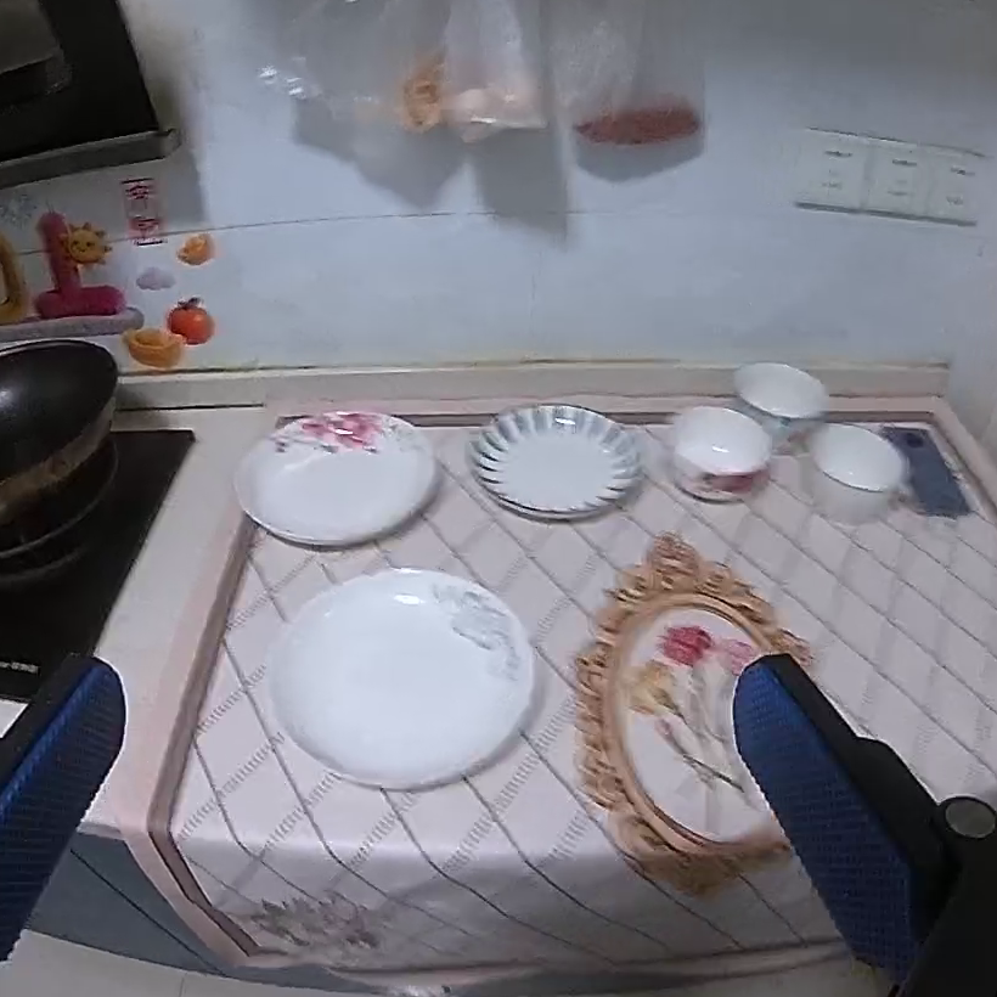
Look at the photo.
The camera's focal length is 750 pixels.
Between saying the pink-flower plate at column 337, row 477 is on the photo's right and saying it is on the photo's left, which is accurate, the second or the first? the second
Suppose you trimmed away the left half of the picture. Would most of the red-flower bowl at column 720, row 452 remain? yes
